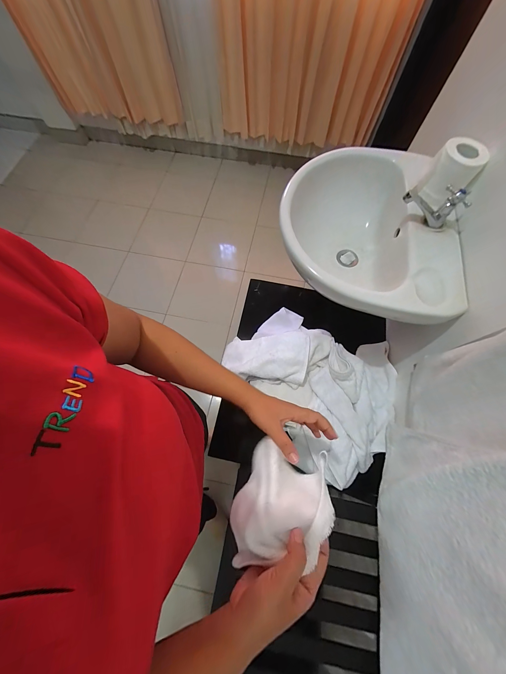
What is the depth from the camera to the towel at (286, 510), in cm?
32.0
